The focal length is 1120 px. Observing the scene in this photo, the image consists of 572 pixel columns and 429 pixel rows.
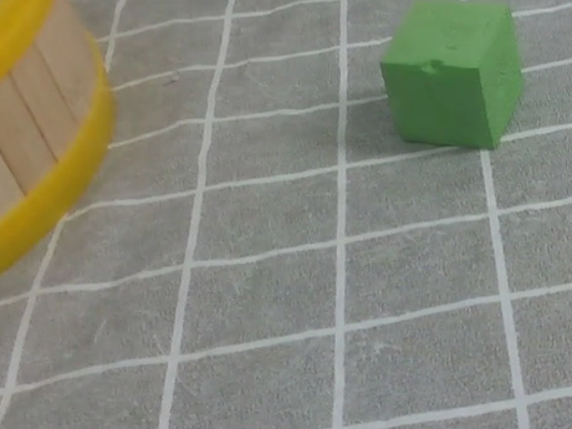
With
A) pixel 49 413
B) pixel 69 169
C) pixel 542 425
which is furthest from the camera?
pixel 69 169

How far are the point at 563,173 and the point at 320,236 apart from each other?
81 millimetres

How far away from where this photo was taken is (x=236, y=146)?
416 mm

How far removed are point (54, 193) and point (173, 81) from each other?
87 mm

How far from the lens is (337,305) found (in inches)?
13.26

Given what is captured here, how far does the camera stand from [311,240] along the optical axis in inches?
14.33

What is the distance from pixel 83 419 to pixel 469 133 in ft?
0.495

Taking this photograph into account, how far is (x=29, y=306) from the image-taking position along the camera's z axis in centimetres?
37.8

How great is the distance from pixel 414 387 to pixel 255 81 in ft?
0.590

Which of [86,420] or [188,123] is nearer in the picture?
[86,420]

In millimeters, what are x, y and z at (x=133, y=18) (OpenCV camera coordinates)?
(-64, -84, 512)

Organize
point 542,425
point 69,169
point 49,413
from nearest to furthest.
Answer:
point 542,425 < point 49,413 < point 69,169

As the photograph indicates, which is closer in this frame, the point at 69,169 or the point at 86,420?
the point at 86,420

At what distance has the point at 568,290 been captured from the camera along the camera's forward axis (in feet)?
1.030

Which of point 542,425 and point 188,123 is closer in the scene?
point 542,425

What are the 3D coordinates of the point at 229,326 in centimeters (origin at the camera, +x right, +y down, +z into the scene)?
(-1.7, 3.4, 34.4)

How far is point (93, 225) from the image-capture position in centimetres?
40.2

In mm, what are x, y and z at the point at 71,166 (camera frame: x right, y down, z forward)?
(-71, -16, 400)

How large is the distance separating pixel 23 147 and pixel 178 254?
0.058 metres

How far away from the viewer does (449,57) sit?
0.357m

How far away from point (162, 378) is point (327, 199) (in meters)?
0.084

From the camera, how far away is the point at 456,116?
37.0 cm

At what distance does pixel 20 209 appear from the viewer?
0.386m
